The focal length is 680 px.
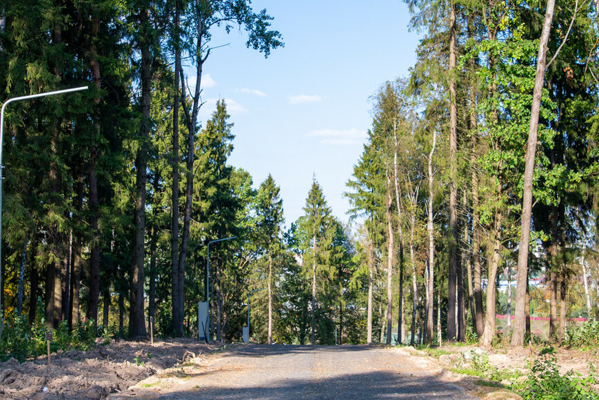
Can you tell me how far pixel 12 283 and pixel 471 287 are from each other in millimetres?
24303

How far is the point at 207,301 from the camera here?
3397cm

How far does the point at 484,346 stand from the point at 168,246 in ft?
94.5

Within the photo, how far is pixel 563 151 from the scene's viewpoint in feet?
87.8

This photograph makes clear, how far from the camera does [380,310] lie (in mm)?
73703

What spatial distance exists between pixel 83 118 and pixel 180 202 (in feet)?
68.7

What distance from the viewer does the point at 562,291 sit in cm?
2878

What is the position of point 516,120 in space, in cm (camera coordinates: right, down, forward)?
(774, -285, 2387)

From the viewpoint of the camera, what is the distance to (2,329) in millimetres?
17910

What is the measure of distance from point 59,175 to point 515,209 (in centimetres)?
1583

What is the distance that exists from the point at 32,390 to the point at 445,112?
20218mm

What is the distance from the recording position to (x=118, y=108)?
80.5 feet

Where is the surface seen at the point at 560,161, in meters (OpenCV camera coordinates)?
(10.49, -1.56, 27.06)

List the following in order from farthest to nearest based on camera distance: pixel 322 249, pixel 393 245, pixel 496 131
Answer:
pixel 322 249 > pixel 393 245 > pixel 496 131

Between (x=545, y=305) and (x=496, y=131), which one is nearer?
(x=496, y=131)

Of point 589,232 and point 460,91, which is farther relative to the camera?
point 589,232

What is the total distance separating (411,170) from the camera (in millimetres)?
41642

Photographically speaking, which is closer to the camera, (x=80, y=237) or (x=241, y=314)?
(x=80, y=237)

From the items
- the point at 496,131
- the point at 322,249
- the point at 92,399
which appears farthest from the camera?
the point at 322,249

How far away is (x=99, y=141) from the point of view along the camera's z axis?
2228 centimetres

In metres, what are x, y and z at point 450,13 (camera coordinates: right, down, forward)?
(5.85, -7.24, 25.71)

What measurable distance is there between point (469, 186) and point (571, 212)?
5.61 meters

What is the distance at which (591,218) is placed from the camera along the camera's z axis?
1205 inches
